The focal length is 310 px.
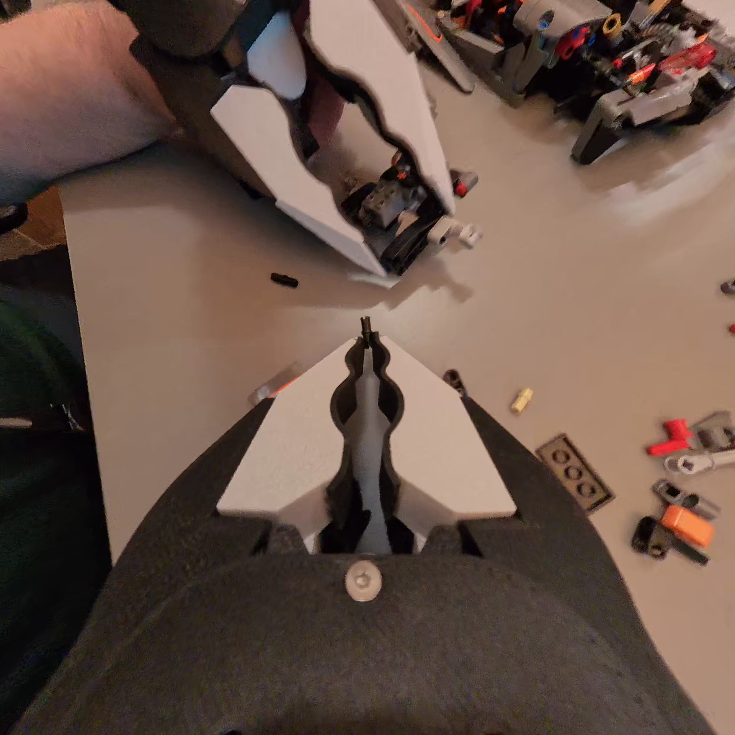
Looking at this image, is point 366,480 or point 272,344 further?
point 272,344

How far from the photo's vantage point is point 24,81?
0.614ft

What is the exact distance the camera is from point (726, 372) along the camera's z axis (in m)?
0.147

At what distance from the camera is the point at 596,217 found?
0.589 ft

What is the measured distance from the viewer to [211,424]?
165 millimetres

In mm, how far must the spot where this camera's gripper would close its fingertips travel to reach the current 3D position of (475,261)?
82

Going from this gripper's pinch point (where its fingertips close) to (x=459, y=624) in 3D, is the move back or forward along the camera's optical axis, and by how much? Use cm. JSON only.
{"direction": "back", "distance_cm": 10.8}

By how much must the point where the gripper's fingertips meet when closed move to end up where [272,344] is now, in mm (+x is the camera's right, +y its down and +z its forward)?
(-55, 2, 24)

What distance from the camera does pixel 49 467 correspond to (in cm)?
16.6

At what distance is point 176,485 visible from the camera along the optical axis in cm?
6.8

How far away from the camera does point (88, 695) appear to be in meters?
0.038

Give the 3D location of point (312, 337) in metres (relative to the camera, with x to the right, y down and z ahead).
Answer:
(-0.031, -0.017, 0.175)

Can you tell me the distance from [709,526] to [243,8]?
0.885 ft

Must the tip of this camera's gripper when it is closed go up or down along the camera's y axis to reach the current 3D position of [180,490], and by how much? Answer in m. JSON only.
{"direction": "down", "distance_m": 0.042}

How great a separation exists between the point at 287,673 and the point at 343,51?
7.31 inches

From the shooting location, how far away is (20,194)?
0.247 m

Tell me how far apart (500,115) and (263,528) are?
0.907ft

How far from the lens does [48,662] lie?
148 mm

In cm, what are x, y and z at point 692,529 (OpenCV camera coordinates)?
(13.0, 6.5, 12.3)

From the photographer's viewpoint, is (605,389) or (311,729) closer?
(311,729)

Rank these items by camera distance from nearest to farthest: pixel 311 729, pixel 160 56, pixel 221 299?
pixel 311 729, pixel 160 56, pixel 221 299

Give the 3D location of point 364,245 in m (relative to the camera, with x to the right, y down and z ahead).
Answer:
(-0.002, -0.061, 0.154)

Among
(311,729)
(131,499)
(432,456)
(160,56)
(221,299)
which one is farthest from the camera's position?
(221,299)

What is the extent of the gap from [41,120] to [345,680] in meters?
0.333

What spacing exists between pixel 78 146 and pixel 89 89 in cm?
4.5

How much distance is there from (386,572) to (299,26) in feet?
0.673

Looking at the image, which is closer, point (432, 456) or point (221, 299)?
point (432, 456)
